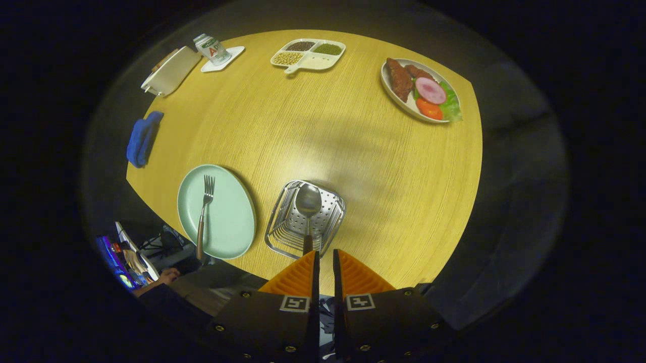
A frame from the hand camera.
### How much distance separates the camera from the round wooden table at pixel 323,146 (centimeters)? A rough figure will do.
Estimated at 27 cm.

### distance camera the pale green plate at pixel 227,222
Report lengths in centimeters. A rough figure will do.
Maybe 28 cm.

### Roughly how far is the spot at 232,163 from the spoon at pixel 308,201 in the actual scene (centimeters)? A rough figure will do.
About 17 cm apart.

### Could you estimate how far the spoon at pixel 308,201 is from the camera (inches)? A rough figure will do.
It's roughly 11 in from the lens.

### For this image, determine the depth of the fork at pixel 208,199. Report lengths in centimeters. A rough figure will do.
Depth: 27 cm.

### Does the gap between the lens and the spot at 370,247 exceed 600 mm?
no

